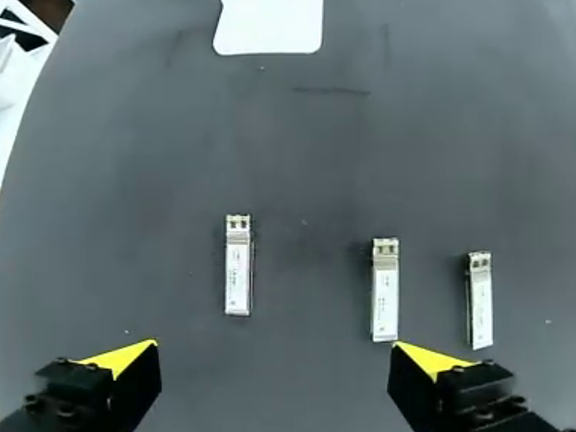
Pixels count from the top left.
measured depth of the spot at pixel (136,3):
0.246 metres.
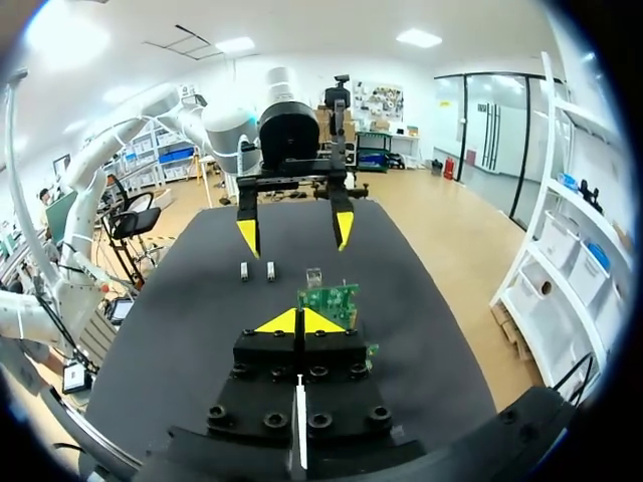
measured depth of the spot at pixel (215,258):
0.500 metres.
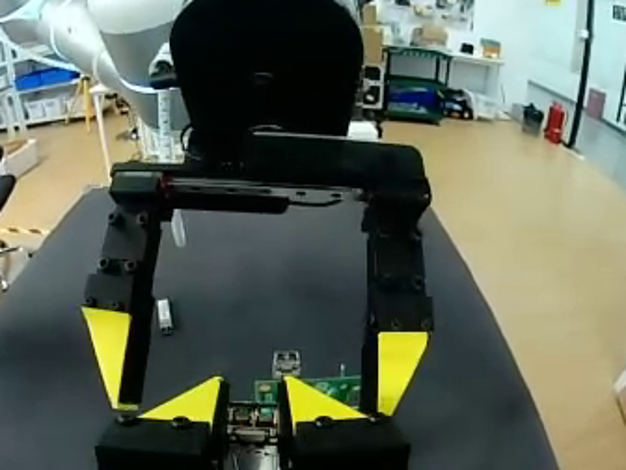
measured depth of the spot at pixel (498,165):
2.816 metres.
